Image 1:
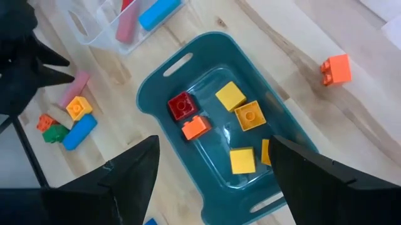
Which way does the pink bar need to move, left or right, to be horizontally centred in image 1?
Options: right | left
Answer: right
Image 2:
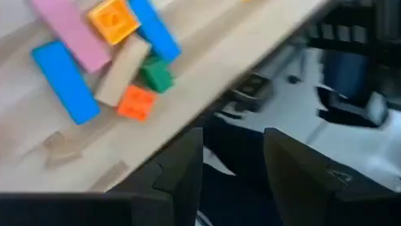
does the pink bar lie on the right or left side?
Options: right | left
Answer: left
